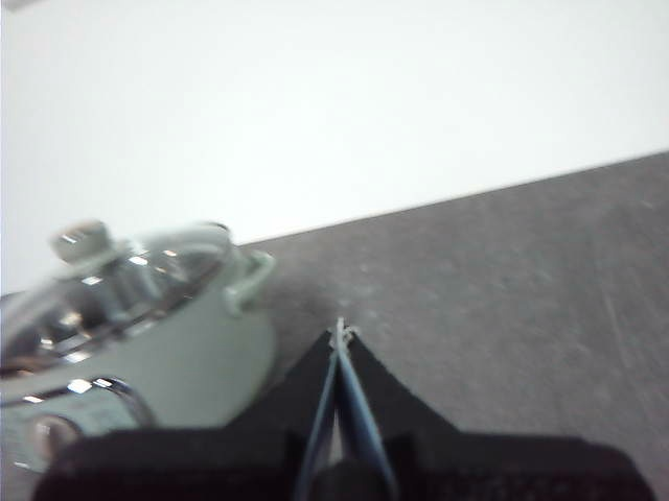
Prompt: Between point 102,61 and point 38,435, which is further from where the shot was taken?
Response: point 102,61

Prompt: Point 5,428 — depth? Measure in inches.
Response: roughly 13.6 inches

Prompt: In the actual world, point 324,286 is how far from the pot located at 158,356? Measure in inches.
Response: roughly 11.7 inches

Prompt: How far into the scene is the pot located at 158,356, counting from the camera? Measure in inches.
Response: roughly 13.8 inches

